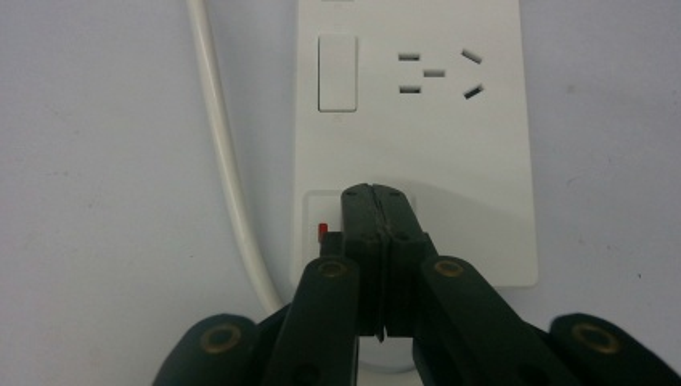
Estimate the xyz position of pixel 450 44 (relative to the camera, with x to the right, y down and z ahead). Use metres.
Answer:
(0.040, -0.054, 0.127)

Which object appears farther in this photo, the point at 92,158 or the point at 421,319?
the point at 92,158

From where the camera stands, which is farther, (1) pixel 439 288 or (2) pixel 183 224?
(2) pixel 183 224

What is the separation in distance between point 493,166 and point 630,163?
0.075 m

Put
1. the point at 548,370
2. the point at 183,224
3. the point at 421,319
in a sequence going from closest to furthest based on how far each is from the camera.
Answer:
the point at 548,370, the point at 421,319, the point at 183,224

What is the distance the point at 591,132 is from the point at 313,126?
120mm

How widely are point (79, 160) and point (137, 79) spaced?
0.041 metres

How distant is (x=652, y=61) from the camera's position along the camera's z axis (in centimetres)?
15.4

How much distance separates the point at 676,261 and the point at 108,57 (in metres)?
0.255

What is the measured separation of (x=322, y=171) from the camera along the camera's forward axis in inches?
4.74

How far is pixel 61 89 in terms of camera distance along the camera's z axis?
0.488ft

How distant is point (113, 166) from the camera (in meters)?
0.144

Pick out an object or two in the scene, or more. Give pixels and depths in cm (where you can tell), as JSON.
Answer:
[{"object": "power strip", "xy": [418, 121], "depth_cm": 12.3}, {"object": "cable", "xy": [228, 161]}]

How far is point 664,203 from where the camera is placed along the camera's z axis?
14.5cm

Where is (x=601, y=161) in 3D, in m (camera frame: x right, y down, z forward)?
(0.111, -0.013, 0.147)

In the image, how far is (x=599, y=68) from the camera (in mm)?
153

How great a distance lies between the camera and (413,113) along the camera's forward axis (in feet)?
0.404

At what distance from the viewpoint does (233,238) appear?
14.1 cm
